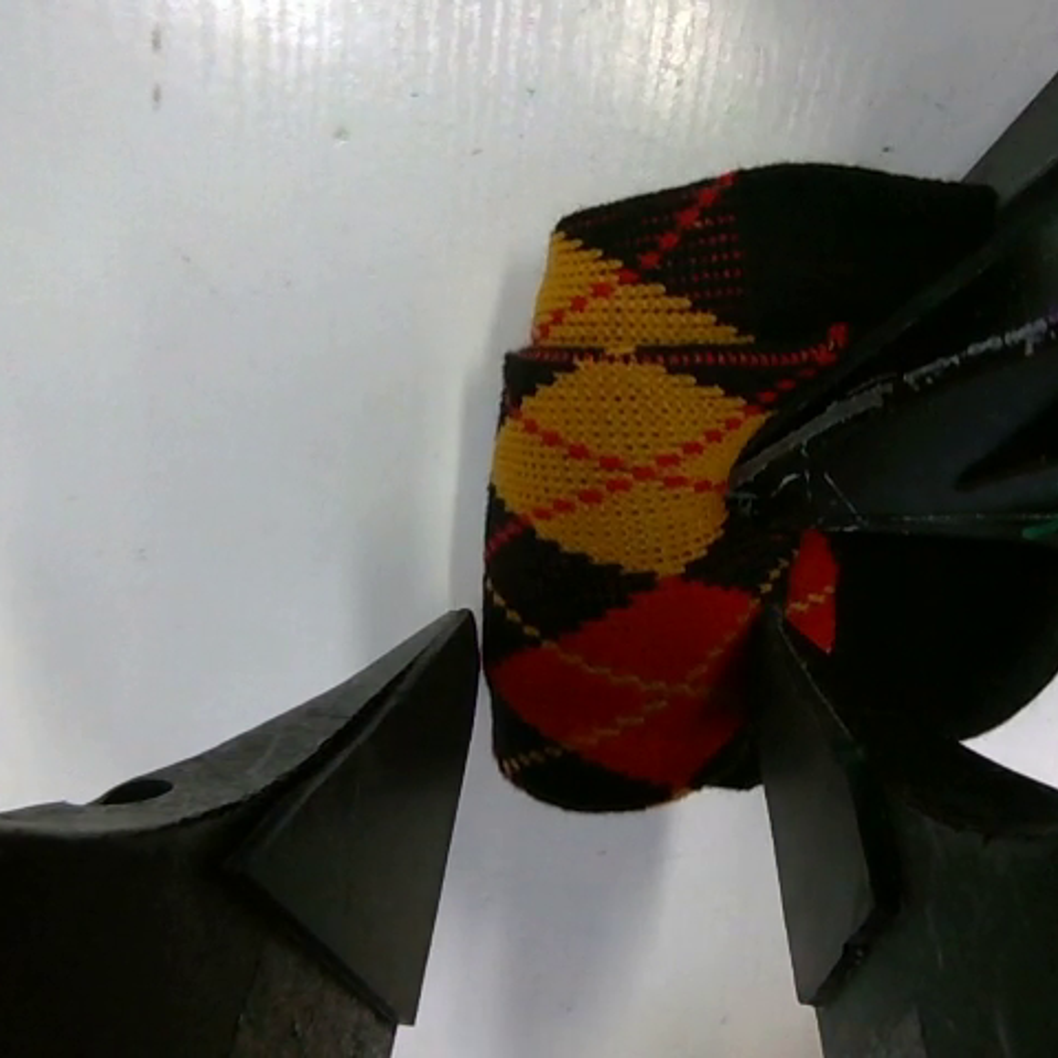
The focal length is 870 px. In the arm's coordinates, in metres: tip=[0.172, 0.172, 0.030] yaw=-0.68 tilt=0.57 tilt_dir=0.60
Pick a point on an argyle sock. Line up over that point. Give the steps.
Argyle sock: at (695, 303)
Going straight down, the gripper lands at: (610, 632)
Offset right in the image ≈ 0.012 m
Offset up in the image ≈ 0.056 m
Image right, in the arm's axes = (cos(yaw), sin(yaw)) = (cos(-0.68), sin(-0.68)) = (0.778, -0.629)
Image up, in the arm's axes = (-sin(yaw), cos(yaw)) = (0.629, 0.778)
Move = offset right × image right + offset up × image up = 0.012 × (0.778, -0.629) + 0.056 × (0.629, 0.778) = (0.045, 0.036) m
Target = tip + move = (0.172, 0.172) + (0.045, 0.036) = (0.217, 0.208) m
Distance to move = √(0.045² + 0.036²) = 0.058 m
Lined up to begin with (within 0.02 m)? 0.058 ≥ 0.02, so no
